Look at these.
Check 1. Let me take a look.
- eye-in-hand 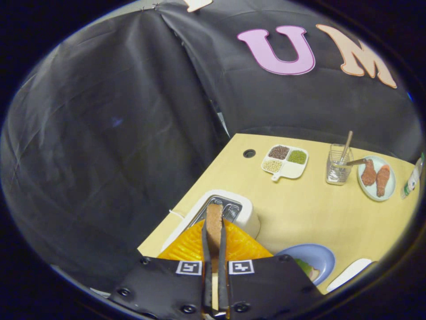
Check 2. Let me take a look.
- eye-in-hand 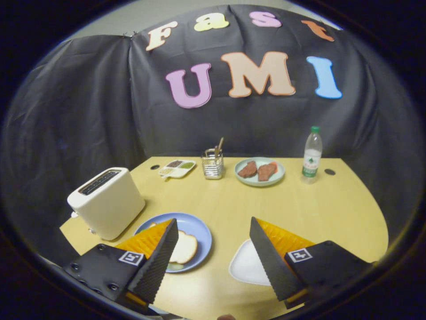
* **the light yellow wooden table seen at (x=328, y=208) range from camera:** 321 mm
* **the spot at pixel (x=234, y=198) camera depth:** 465 mm
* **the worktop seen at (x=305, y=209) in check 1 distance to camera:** 330 mm
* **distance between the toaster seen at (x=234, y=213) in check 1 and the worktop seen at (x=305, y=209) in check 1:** 246 mm
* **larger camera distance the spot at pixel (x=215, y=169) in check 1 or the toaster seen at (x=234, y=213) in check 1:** The spot at pixel (x=215, y=169) in check 1
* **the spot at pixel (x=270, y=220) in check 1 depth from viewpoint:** 351 mm
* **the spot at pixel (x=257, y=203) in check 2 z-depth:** 422 mm
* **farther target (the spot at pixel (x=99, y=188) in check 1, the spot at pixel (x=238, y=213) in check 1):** The spot at pixel (x=99, y=188) in check 1
